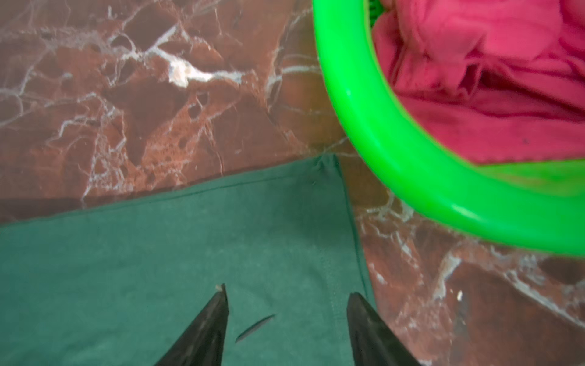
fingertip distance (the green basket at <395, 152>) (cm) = 7.7
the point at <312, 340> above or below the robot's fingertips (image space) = below
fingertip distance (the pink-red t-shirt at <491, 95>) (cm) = 16.1
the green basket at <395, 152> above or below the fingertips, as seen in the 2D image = above
